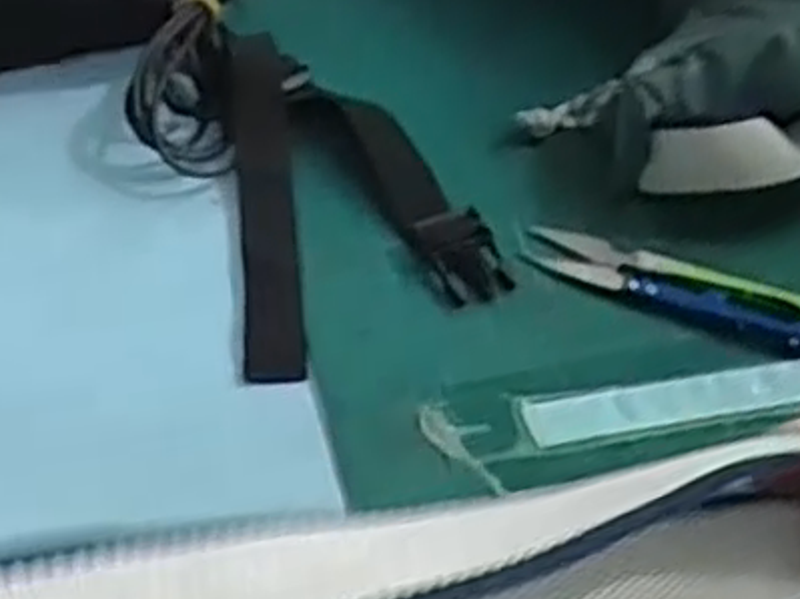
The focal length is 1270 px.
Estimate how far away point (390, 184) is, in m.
0.508
